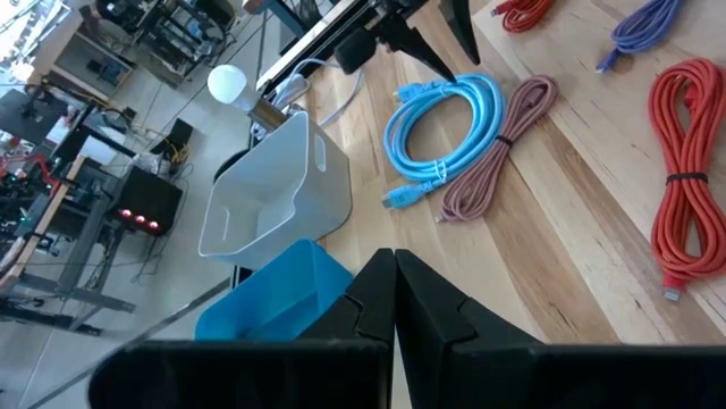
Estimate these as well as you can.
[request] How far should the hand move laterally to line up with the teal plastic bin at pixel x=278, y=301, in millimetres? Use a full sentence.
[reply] I need to move sideways to line up with the teal plastic bin at pixel x=278, y=301, and the move is 110 millimetres left.
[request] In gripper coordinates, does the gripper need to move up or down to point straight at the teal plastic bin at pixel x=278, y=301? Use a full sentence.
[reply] In the gripper's frame, pointing straight at the teal plastic bin at pixel x=278, y=301 requires the gripper to move down.
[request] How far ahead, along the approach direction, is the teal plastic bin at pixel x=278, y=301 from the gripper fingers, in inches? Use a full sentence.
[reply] Along where the gripper points, the separation between its tips and the teal plastic bin at pixel x=278, y=301 is 10.1 inches.
